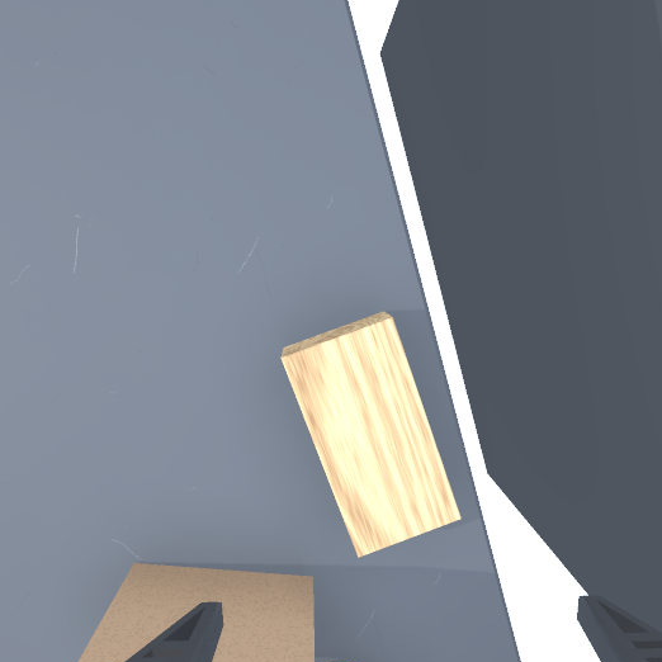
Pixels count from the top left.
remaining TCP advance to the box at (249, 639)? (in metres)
0.067 metres
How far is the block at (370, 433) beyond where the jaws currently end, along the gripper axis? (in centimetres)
9.8 centimetres
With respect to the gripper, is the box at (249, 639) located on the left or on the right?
left
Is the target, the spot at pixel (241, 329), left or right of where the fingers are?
left
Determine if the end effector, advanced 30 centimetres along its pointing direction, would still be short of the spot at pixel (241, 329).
no
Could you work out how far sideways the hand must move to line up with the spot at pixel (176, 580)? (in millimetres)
left: 92 millimetres
